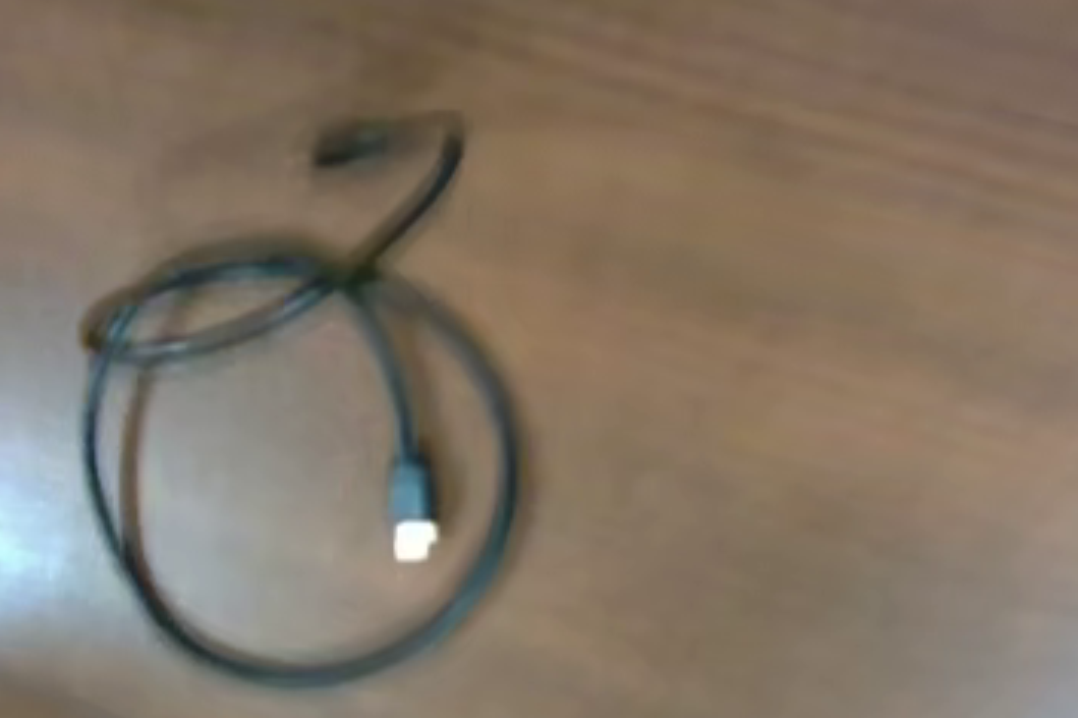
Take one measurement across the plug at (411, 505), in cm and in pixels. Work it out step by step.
True span ≈ 3.5 cm
Opposite edges: (406, 457), (418, 560)
Apparent span = sqrt((418 - 406)^2 + (560 - 457)^2) = 104 px
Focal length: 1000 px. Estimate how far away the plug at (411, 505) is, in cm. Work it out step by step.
Depth = focal length * true span / apparent span = 1000 * 3.5 / 104 = 33.7 cm
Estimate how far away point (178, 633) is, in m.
0.355
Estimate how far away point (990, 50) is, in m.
0.289
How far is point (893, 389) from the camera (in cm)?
29.6
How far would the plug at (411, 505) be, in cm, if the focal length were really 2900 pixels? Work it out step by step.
Depth = focal length * true span / apparent span = 2900 * 3.5 / 104 = 97.6 cm
